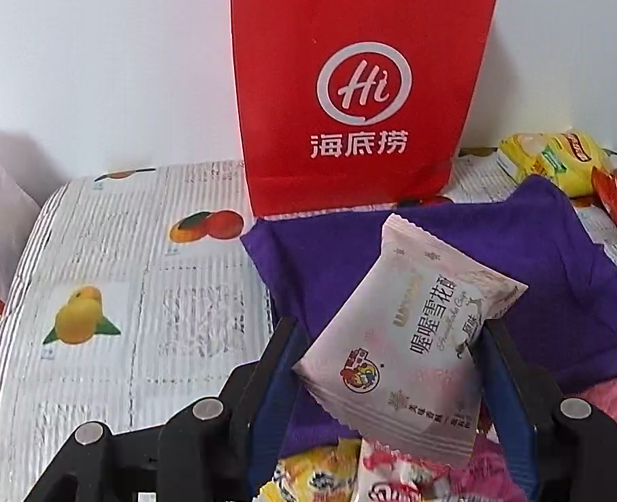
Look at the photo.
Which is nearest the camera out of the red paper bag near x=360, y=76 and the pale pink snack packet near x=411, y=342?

The pale pink snack packet.

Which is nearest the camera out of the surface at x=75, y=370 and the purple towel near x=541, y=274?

The surface at x=75, y=370.

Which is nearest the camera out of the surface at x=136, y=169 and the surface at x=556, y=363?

The surface at x=556, y=363.

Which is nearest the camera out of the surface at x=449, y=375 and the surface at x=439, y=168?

The surface at x=449, y=375.

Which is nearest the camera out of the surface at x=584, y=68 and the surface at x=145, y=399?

The surface at x=145, y=399.

